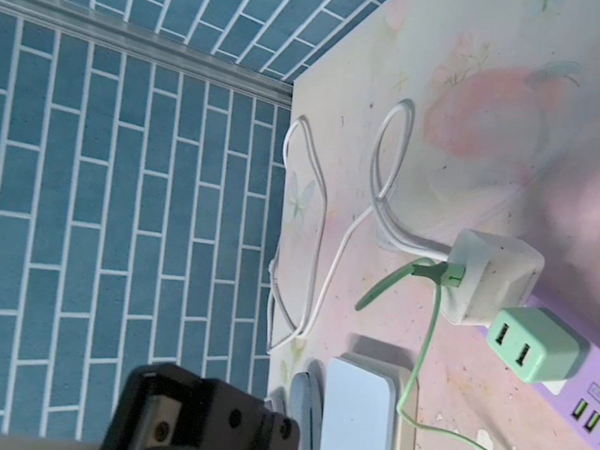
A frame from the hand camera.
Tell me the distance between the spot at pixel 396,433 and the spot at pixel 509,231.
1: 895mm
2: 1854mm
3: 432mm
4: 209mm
4
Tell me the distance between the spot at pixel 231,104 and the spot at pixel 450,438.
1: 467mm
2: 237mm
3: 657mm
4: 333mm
3
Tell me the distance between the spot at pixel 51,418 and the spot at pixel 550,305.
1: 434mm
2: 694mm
2
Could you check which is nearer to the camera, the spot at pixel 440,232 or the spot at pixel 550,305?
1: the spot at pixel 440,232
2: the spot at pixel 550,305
2
